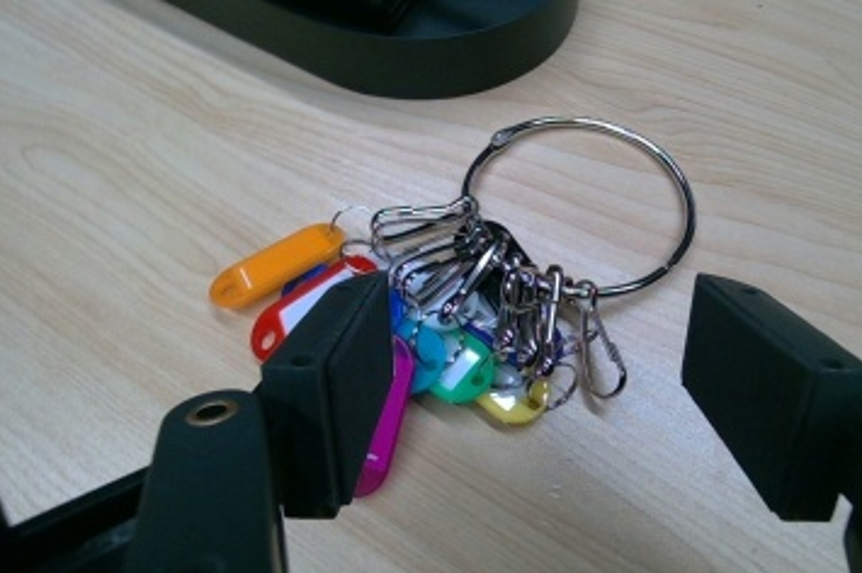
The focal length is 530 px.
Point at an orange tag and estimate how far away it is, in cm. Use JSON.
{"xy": [309, 248], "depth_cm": 17.8}
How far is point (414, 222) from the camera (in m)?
0.193
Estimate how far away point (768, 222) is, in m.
0.200
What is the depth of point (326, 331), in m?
0.080
